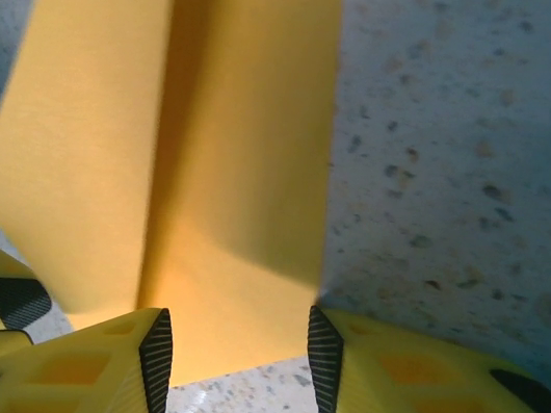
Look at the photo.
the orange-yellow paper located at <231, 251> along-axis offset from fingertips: 18 millimetres.
